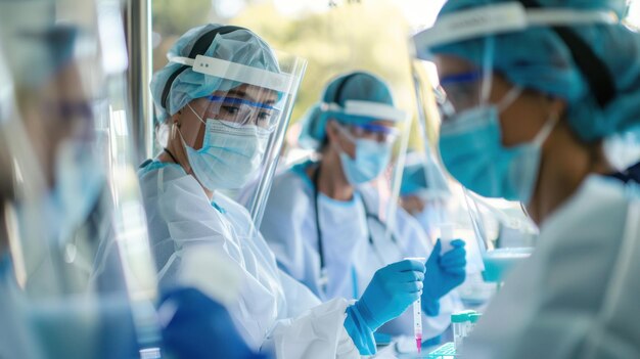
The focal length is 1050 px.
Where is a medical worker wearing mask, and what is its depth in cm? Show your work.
Position in the image: (351, 207)
Opposite edges: (324, 90), (394, 333)
Span in pixels = sqrt((394 - 324)^2 + (333 - 90)^2) = 253 px
True span: about 59.5 cm
Distance = focal length * true span / span in pixels = 1050 * 59.5 / 253 = 246.9 cm
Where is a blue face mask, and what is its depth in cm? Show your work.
Position in the image: (490, 154)
Opposite edges: (441, 128), (536, 179)
Span in pixels = sqrt((536 - 441)^2 + (179 - 128)^2) = 108 px
True span: about 14.9 cm
Distance = focal length * true span / span in pixels = 1050 * 14.9 / 108 = 144.9 cm
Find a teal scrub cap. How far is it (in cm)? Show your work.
Position in the image: (201, 84)
Opposite edges: (152, 95), (258, 36)
Span in pixels = sqrt((258 - 152)^2 + (95 - 36)^2) = 121 px
True span: about 21.3 cm
Distance = focal length * true span / span in pixels = 1050 * 21.3 / 121 = 184.8 cm
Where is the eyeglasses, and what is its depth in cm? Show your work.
Position in the image: (238, 111)
Opposite edges: (196, 104), (279, 118)
Span in pixels = sqrt((279 - 196)^2 + (118 - 104)^2) = 84 px
True span: about 14.8 cm
Distance = focal length * true span / span in pixels = 1050 * 14.8 / 84 = 185.0 cm
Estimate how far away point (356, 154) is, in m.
2.527
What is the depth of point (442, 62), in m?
1.479
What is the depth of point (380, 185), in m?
2.682
